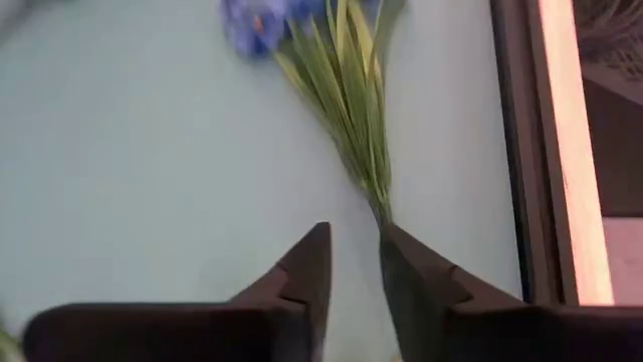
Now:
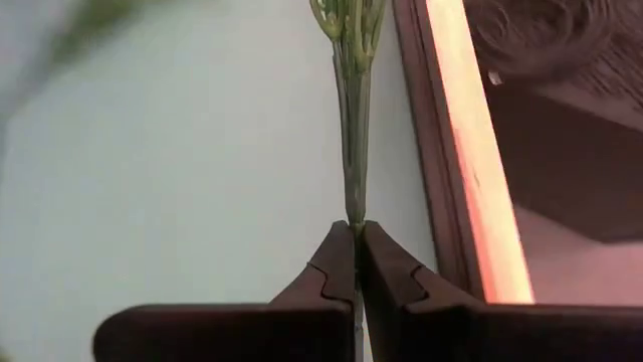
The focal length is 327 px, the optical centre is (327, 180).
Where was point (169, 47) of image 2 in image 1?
out of view
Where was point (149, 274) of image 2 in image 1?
[175, 248]
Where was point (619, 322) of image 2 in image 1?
on the gripper
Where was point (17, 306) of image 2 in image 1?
[17, 275]
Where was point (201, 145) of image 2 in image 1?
[231, 105]
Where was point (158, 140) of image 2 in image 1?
[176, 95]
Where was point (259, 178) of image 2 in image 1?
[303, 150]
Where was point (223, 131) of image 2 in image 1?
[258, 91]
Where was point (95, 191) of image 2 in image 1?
[101, 151]
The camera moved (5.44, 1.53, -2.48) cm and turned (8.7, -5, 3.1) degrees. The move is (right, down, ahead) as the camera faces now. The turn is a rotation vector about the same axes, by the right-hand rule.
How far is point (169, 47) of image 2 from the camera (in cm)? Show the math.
In image 1: out of view, so can't triangulate
Depth ≈ 30.4 cm
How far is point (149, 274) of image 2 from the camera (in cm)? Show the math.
In image 1: (175, 248)
Lens distortion: small
Without the rotation = (175, 248) rotated by (-8.7, 5, -3.1) degrees = (208, 306)
Shift in x = 208 - 149 = 59 px
Pixels from centre = 208 - 327 = -119 px
Depth = (focal length * move right - pixels from centre * move ahead) / shift = (327 * 5.44 - (-119) * (-2.48)) / 59 = (1778.88 - 295.12) / 59 = 1483.76 / 59 = 25.1 cm
